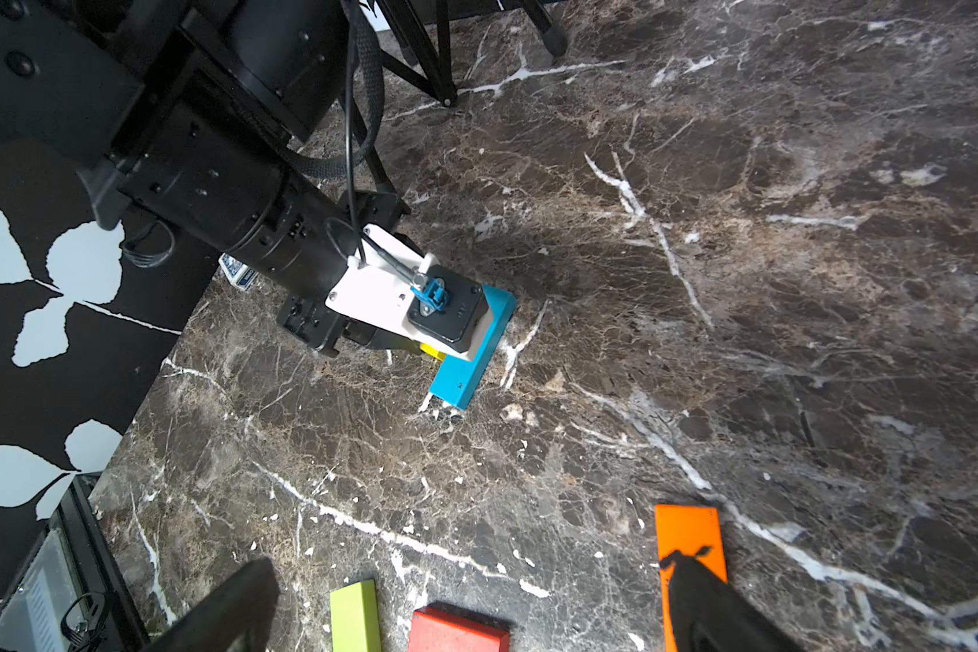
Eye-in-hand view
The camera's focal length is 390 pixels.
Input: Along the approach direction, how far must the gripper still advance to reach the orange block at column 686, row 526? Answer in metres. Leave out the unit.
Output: 0.080
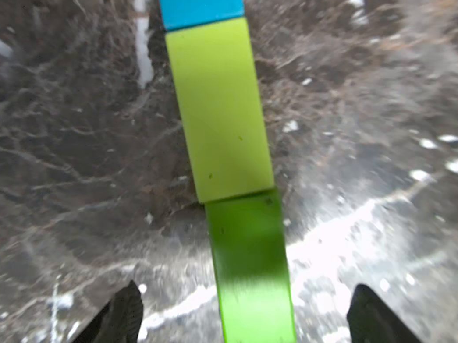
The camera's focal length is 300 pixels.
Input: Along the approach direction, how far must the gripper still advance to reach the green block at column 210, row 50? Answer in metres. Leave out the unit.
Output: 0.045
